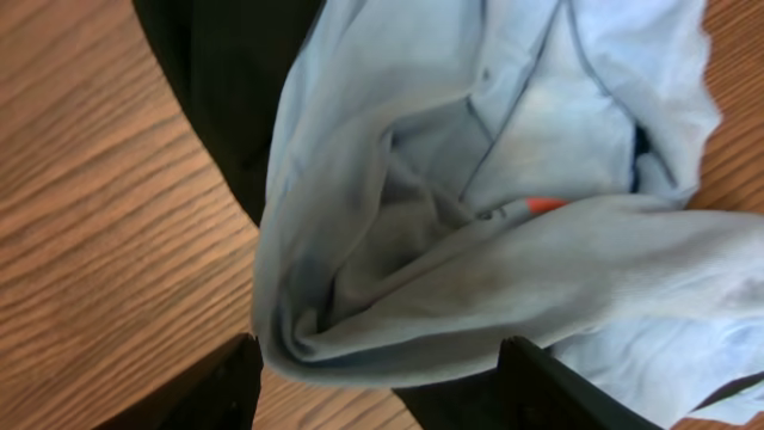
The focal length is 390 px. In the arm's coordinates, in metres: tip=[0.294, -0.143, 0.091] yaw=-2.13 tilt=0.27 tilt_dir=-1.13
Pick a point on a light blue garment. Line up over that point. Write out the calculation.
Light blue garment: at (466, 106)
Spot straight below the gripper: (361, 292)
Gap right in the picture ≈ 0.052 m
Gap up in the picture ≈ 0.066 m
Picture right, in the arm's axes = (cos(yaw), sin(yaw)) = (cos(-2.13), sin(-2.13)) = (-0.531, -0.848)
Picture up, in the arm's axes = (-sin(yaw), cos(yaw)) = (0.848, -0.531)
Move = gap right × picture right + gap up × picture up = 0.052 × (-0.531, -0.848) + 0.066 × (0.848, -0.531) = (0.028, -0.079) m
Goal = tip + move = (0.294, -0.143) + (0.028, -0.079) = (0.322, -0.222) m
Length of the move = √(0.028² + (-0.079)²) = 0.084 m
Lined up before moving (within 0.02 m)? 0.084 ≥ 0.02, so no
